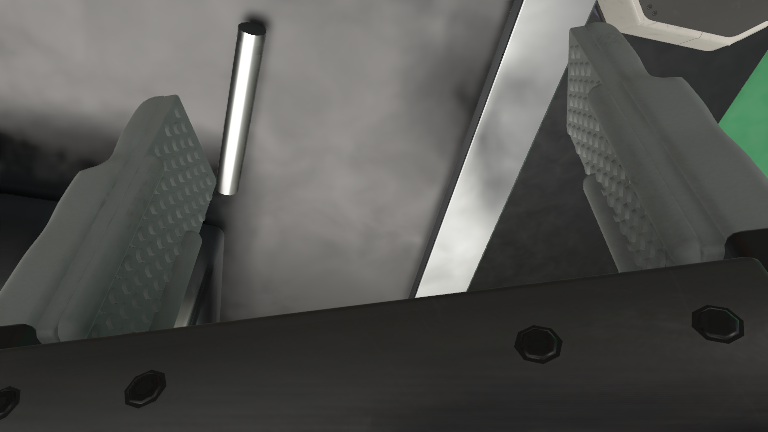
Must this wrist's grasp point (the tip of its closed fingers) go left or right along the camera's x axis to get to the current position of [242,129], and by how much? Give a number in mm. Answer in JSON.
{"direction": "left", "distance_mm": 109}

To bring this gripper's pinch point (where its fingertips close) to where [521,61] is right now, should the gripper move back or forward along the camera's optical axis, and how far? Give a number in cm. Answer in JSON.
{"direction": "forward", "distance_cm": 27.6}

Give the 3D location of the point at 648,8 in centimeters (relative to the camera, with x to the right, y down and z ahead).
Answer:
(44.3, -34.8, 99.4)

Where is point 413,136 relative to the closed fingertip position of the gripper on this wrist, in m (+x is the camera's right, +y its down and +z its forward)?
(0.026, -0.039, 0.340)

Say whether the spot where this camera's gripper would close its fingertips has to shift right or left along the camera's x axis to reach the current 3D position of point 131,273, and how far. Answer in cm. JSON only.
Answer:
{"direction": "left", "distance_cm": 4.7}

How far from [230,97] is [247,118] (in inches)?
0.83

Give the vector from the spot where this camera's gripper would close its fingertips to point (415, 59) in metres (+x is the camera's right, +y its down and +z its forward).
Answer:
(0.026, -0.091, 0.296)

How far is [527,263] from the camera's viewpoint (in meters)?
1.734

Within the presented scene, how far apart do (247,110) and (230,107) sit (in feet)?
0.042

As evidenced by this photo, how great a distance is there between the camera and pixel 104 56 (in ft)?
1.458

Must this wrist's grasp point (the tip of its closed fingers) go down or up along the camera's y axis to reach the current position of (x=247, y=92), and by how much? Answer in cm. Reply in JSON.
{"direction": "up", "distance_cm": 6.6}

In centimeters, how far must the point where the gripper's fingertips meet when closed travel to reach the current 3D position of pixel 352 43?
30.5

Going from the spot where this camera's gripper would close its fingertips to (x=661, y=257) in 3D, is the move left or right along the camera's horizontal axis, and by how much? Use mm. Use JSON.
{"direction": "right", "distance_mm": 47}

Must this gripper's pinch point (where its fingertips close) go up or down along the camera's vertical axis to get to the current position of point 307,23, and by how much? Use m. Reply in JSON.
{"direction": "up", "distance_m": 0.112}

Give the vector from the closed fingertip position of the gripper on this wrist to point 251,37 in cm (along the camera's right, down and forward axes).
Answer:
(-9.1, -9.8, 26.4)

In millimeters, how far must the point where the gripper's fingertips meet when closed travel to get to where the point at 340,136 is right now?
344

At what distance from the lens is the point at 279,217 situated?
1.797 ft

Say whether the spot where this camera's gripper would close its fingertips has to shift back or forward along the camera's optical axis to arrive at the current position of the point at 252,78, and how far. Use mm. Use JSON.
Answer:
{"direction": "forward", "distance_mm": 287}

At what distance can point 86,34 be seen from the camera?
433 millimetres

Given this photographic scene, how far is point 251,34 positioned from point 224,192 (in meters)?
0.146
